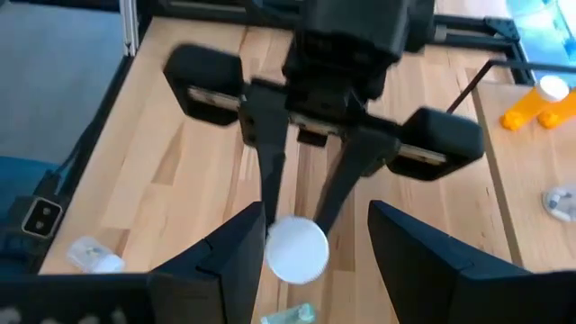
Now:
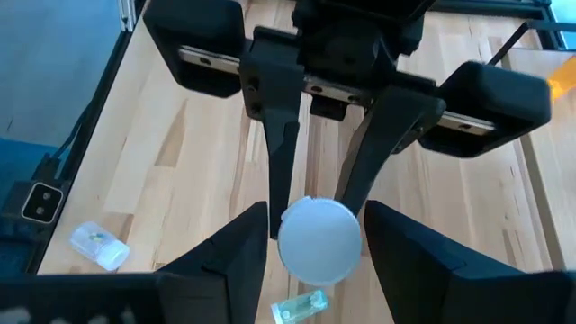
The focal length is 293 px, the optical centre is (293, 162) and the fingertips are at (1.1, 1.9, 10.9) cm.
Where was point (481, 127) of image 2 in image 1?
[433, 158]
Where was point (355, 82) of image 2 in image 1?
[332, 120]
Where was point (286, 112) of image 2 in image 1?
[275, 145]
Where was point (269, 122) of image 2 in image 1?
[261, 152]
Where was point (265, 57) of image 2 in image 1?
[259, 103]
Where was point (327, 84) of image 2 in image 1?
[310, 120]
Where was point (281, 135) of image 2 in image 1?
[270, 164]
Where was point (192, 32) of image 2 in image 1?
[200, 79]
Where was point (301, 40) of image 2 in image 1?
[289, 87]
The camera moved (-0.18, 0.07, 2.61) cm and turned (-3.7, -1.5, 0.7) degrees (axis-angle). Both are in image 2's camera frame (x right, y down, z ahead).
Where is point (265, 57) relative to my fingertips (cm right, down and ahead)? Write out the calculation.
In image 1: (259, 103)
Lens distortion: small, but the point shifts too little to triangulate reliably
Depth ≈ 13.3 cm
Right of the camera = (x - centre x) * depth / focal length = (265 - 293) * 13.3 / 293 = -1.3 cm
Down from the camera = (y - centre y) * depth / focal length = (57 - 162) * 13.3 / 293 = -4.8 cm
From the fingertips = (right, down, depth) - fingertips = (-1.3, -4.8, 13.3) - (1.1, 1.9, 10.9) = (-2.4, -6.7, 2.4) cm
Between the fingers? no
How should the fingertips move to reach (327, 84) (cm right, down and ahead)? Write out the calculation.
In image 1: (310, 120)
Lens distortion: small, but the point shifts too little to triangulate reliably
Depth ≈ 14.6 cm
Right of the camera = (x - centre x) * depth / focal length = (327 - 293) * 14.6 / 293 = 1.7 cm
Down from the camera = (y - centre y) * depth / focal length = (84 - 162) * 14.6 / 293 = -3.9 cm
From the fingertips = (right, down, depth) - fingertips = (1.7, -3.9, 14.6) - (1.1, 1.9, 10.9) = (0.6, -5.8, 3.7) cm
Between the fingers? no
